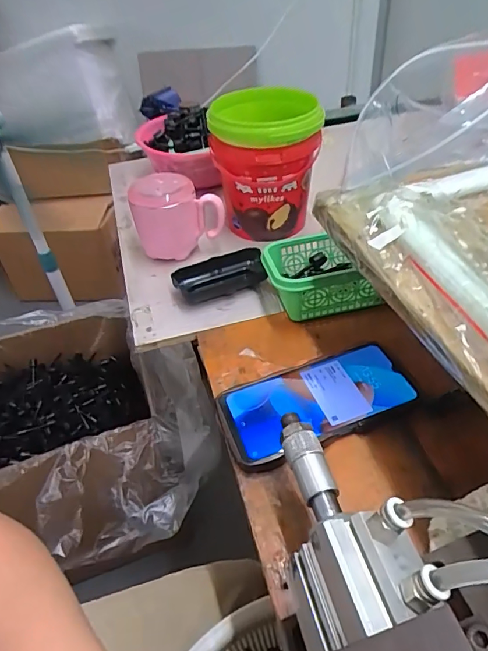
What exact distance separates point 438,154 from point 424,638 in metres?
0.39

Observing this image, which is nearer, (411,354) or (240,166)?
(411,354)

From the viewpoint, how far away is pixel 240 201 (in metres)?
0.56

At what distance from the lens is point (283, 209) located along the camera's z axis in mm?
561

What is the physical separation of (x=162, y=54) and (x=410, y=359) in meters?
1.59

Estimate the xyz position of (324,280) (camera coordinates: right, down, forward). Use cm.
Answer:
(7.7, -4.3, 43.0)

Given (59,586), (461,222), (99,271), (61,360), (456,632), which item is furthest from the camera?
(99,271)

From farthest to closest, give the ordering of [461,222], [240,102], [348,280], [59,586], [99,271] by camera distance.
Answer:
[99,271] → [240,102] → [348,280] → [461,222] → [59,586]

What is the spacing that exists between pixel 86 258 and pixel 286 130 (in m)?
1.24

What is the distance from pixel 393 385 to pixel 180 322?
229 millimetres

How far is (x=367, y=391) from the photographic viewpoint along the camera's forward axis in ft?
1.27

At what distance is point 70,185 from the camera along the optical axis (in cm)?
120.9

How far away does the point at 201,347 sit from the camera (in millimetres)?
460

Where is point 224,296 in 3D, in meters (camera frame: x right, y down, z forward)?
(-0.022, -0.033, 0.509)

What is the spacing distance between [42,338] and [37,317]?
0.06 meters

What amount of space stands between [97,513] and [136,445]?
113mm

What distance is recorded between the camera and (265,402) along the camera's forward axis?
0.39 m

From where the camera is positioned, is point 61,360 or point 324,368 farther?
point 61,360

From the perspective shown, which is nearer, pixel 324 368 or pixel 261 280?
pixel 324 368

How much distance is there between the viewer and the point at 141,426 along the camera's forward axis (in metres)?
0.70

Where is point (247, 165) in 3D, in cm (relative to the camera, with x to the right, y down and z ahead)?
(0.4, -18.4, 51.5)

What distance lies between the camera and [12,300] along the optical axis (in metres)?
1.80

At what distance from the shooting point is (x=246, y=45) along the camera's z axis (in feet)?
4.88
